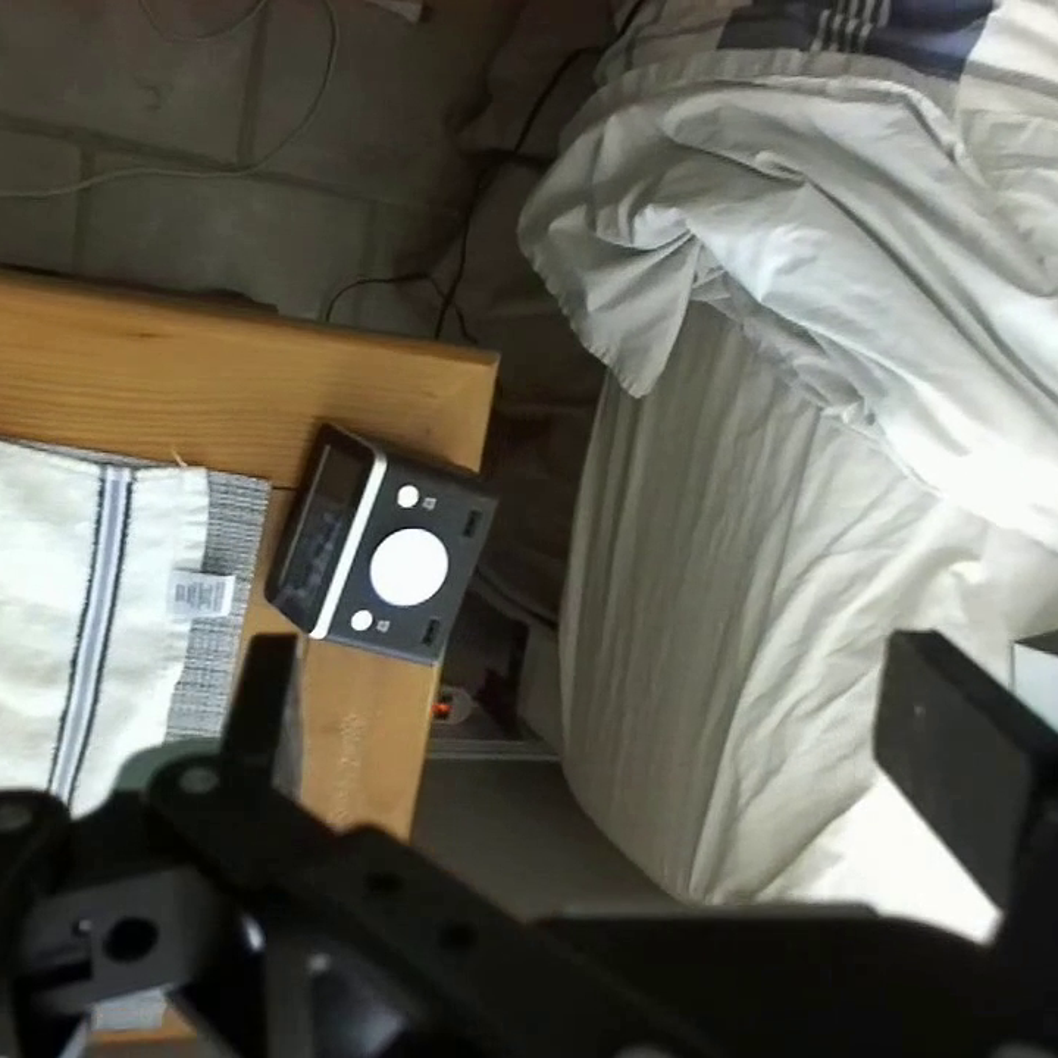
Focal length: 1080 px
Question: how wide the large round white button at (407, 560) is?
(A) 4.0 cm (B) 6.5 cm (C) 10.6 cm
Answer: A

